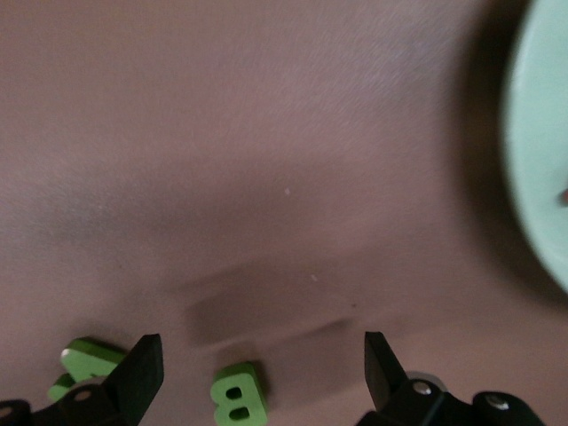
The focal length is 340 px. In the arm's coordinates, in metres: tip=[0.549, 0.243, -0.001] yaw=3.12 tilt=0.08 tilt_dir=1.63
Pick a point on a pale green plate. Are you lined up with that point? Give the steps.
Pale green plate: pixel (536, 177)
Going straight down, the gripper lands at: (263, 336)
Error right in the image ≈ 0.117 m
Error up in the image ≈ 0.077 m
Image right, in the arm's axes = (cos(yaw), sin(yaw)) = (cos(3.12), sin(3.12)) = (-1.000, 0.022)
Image up, in the arm's axes = (-sin(yaw), cos(yaw)) = (-0.022, -1.000)
Move = error right × image right + error up × image up = 0.117 × (-1.000, 0.022) + 0.077 × (-0.022, -1.000) = (-0.119, -0.074) m
Target = tip + move = (0.549, 0.243) + (-0.119, -0.074) = (0.430, 0.169) m
Distance to move = √((-0.119)² + (-0.074)²) = 0.140 m
Lined up (within 0.02 m)? 0.140 ≥ 0.02, so no
